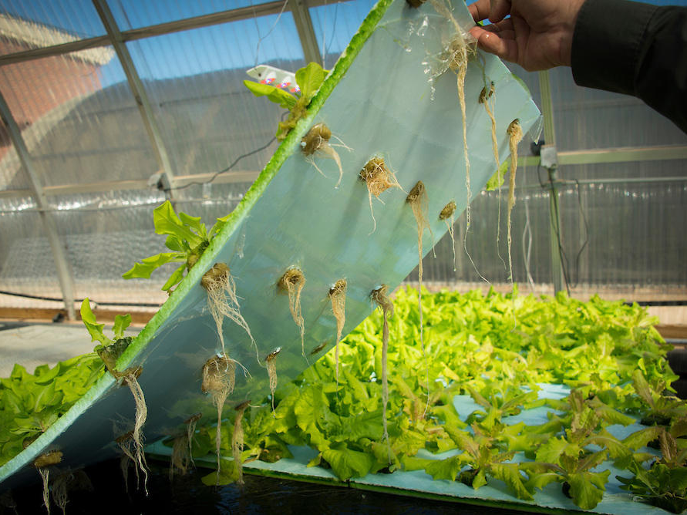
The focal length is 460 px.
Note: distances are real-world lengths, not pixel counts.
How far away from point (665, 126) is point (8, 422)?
3627mm

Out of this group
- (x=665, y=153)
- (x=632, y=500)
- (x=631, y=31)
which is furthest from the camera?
(x=665, y=153)

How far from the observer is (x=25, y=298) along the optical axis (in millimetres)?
4127

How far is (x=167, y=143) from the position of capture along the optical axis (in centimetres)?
360

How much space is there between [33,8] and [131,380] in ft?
11.2

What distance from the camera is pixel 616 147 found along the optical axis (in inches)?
120

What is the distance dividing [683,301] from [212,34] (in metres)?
3.61

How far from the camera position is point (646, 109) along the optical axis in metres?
2.92

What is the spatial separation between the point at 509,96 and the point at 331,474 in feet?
3.20

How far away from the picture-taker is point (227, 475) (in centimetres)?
118

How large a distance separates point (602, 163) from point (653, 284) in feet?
2.89

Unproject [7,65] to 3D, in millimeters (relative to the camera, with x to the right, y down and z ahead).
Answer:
(-2455, -1404, 3271)

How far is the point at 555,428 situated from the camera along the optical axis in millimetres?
1292

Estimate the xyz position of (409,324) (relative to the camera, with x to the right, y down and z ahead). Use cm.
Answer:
(32, 32, 223)

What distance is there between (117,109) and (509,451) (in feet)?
11.6

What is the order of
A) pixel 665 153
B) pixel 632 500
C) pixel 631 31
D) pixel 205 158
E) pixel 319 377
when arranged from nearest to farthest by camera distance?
pixel 631 31, pixel 632 500, pixel 319 377, pixel 665 153, pixel 205 158

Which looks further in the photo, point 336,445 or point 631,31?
point 336,445

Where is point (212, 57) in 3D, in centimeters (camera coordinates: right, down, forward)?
(-93, -142, 322)

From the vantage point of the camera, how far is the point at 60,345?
287 cm

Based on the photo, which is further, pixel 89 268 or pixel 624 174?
pixel 89 268

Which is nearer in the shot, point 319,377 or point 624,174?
point 319,377

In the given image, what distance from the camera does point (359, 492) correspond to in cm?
111

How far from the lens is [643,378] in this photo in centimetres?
143
